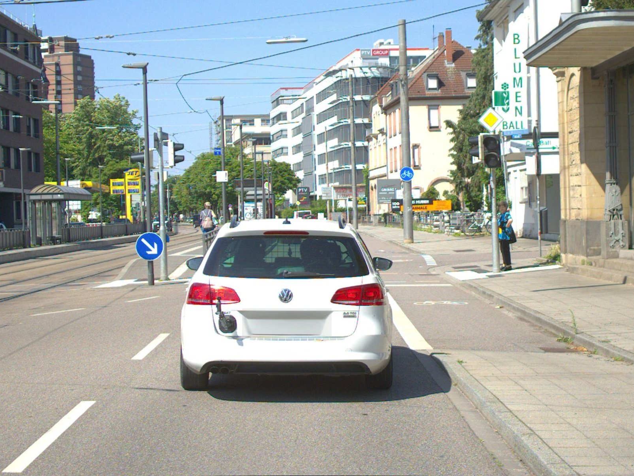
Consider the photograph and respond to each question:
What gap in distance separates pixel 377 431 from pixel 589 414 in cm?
152

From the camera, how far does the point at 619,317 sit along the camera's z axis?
17.8m

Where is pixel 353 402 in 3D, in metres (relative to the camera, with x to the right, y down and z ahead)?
(0.29, 1.28, 10.68)

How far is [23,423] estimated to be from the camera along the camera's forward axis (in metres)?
9.83

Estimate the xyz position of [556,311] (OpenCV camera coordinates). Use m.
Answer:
(3.34, 1.02, 18.98)

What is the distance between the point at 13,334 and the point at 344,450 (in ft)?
31.5

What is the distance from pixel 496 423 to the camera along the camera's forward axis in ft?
32.4

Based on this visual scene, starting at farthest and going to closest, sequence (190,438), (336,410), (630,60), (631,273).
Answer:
(630,60) → (631,273) → (336,410) → (190,438)

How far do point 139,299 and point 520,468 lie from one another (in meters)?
16.4

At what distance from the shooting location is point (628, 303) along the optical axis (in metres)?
19.5

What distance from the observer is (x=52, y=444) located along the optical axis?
8890 mm

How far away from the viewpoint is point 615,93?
90.5 ft

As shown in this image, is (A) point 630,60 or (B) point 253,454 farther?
(A) point 630,60

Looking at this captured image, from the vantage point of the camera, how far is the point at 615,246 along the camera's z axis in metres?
26.3

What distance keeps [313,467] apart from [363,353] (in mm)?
2002

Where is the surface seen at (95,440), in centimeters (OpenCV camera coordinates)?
(-147, 133, 898)

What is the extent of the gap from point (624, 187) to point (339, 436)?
18.0 m

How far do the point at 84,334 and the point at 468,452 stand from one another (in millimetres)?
9292

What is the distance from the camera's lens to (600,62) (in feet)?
89.6

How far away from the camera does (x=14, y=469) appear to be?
319 inches

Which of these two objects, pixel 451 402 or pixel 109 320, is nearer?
pixel 451 402

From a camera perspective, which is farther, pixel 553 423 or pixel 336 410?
pixel 336 410

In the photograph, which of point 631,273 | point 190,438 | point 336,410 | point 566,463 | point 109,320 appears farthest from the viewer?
point 631,273
